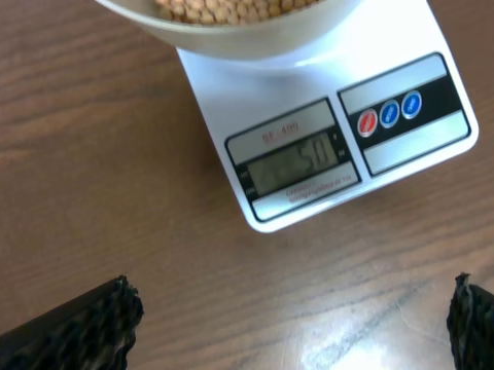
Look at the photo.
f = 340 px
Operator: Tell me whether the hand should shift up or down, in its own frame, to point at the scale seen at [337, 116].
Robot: up
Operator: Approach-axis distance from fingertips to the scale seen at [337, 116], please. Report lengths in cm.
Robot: 12.5 centimeters
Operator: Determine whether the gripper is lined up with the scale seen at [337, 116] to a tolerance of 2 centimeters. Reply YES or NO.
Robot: NO
